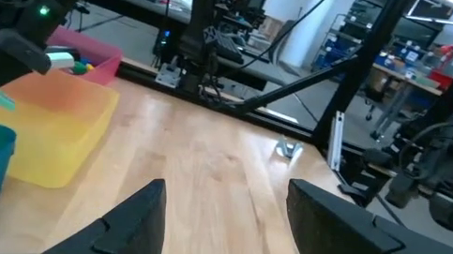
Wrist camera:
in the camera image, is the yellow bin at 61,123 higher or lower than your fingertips Higher
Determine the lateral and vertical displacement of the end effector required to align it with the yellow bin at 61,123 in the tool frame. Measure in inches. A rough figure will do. Left by 8 inches and down by 3 inches
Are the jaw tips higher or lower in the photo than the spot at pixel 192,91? Lower
